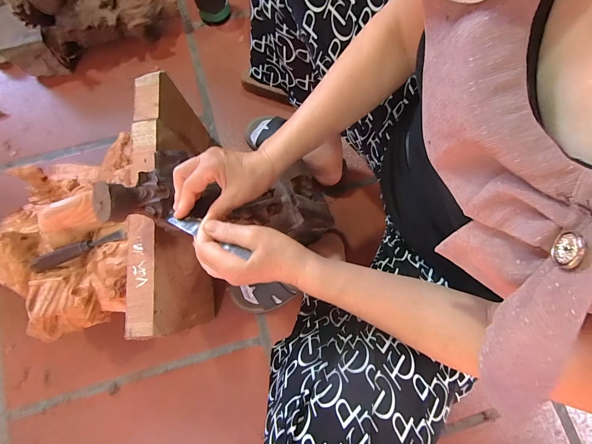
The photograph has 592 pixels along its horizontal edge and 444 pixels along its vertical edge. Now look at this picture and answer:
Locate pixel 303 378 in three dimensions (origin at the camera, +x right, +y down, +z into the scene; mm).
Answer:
(8, 177, 339)

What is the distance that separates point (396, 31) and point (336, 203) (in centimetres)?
39.2

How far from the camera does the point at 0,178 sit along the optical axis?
675mm

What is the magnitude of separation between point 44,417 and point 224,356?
348mm

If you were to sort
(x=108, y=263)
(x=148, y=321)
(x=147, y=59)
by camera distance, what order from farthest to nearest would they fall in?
1. (x=147, y=59)
2. (x=108, y=263)
3. (x=148, y=321)

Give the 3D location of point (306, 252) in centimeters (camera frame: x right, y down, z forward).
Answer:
(1.0, 3.2, 30.8)

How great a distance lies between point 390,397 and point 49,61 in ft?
3.020

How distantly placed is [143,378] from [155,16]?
2.568ft

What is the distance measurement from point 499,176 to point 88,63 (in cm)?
88.8

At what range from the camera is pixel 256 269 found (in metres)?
0.299

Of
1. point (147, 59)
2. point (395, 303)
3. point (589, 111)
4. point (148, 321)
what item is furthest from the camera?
point (147, 59)

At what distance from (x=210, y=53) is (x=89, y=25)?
0.844 ft

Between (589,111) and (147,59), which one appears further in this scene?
(147,59)

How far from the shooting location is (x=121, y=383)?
58.0 cm

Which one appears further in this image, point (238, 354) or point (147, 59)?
point (147, 59)

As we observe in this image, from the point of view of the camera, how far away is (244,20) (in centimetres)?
75.9

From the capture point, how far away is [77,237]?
489 mm

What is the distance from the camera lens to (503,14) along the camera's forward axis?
139 mm

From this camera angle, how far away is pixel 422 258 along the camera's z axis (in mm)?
391

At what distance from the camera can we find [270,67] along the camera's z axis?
513 mm

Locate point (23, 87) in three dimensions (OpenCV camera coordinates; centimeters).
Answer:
(-64.8, -32.0, 71.4)

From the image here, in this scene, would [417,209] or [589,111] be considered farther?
[417,209]

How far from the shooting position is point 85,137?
0.695 m
